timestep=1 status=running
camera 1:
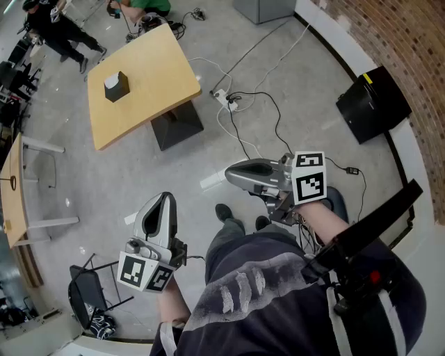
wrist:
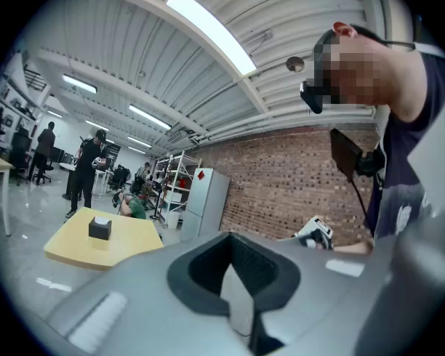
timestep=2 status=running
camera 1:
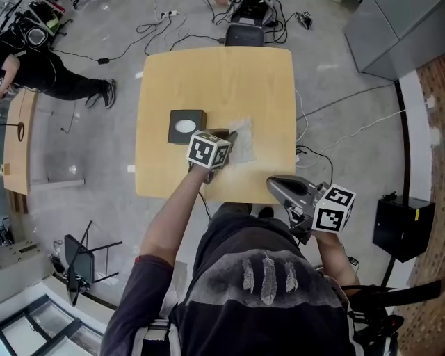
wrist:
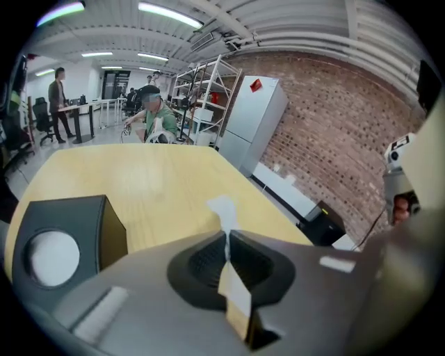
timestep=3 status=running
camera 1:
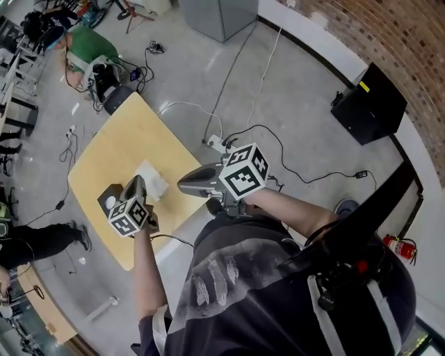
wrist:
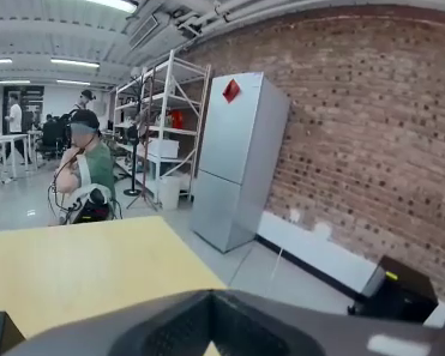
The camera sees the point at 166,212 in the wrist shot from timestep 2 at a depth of 0.16m.
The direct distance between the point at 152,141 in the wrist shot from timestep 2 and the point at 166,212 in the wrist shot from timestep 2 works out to 0.99m.
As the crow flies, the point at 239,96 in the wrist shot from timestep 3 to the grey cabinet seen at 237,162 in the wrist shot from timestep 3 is 0.52m.
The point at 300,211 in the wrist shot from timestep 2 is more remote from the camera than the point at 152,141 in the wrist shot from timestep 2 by 0.58m.
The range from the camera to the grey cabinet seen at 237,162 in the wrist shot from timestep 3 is 1.42m.
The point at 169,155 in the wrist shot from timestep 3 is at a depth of 2.44m.
